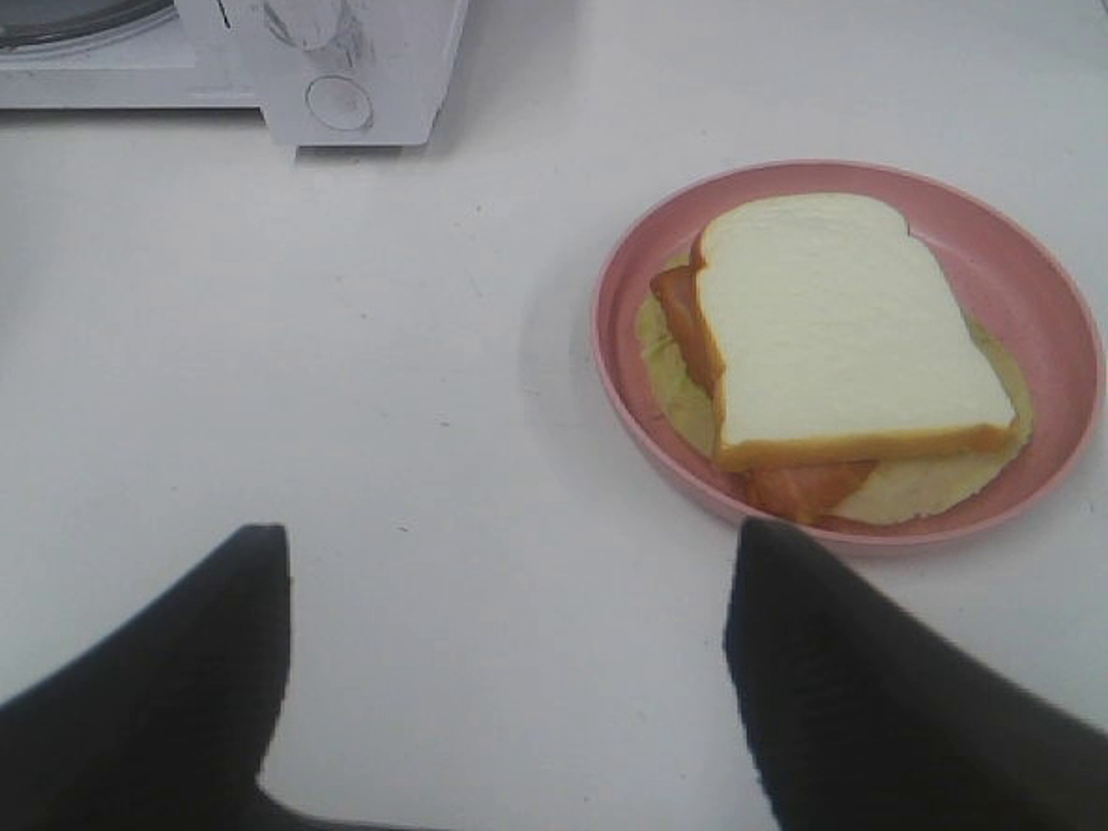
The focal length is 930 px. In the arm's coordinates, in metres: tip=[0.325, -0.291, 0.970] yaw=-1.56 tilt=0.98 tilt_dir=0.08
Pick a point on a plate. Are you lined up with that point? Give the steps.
Plate: at (1024, 289)
Going straight down, the gripper lands: below the image
Offset right in the image ≈ 0.215 m
Offset up in the image ≈ 0.219 m
Image right, in the arm's axes = (cos(yaw), sin(yaw)) = (cos(-1.56), sin(-1.56)) = (0.011, -1.000)
Image up, in the arm's axes = (-sin(yaw), cos(yaw)) = (1.000, 0.011)
Move = offset right × image right + offset up × image up = 0.215 × (0.011, -1.000) + 0.219 × (1.000, 0.011) = (0.221, -0.213) m
New position = tip + move = (0.325, -0.291) + (0.221, -0.213) = (0.546, -0.504) m
Length of the move = √(0.221² + (-0.213)²) = 0.307 m
Lined up (within 0.02 m)? 0.307 ≥ 0.02, so no
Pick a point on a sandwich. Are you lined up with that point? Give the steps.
Sandwich: at (837, 335)
Going straight down, the gripper lands: below the image
Offset right in the image ≈ 0.118 m
Offset up in the image ≈ 0.175 m
Image right, in the arm's axes = (cos(yaw), sin(yaw)) = (cos(-1.56), sin(-1.56)) = (0.011, -1.000)
Image up, in the arm's axes = (-sin(yaw), cos(yaw)) = (1.000, 0.011)
Move = offset right × image right + offset up × image up = 0.118 × (0.011, -1.000) + 0.175 × (1.000, 0.011) = (0.176, -0.116) m
New position = tip + move = (0.325, -0.291) + (0.176, -0.116) = (0.501, -0.407) m
Length of the move = √(0.176² + (-0.116)²) = 0.211 m
Lined up (within 0.02 m)? 0.211 ≥ 0.02, so no
